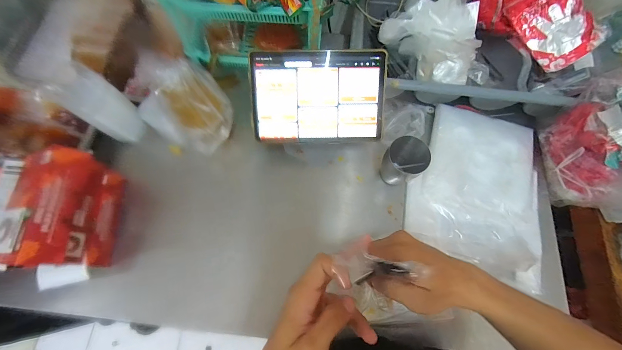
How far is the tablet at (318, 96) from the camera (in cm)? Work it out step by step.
Endpoints: (251, 96), (384, 96)
Real span ≈ 25.6 cm
Span in pixels = 384 − 251 = 133 px
Focal length ≈ 270 px
Distance = focal length × real span ÷ span in pixels = 270 × 25.6 ÷ 133 = 52.0 cm
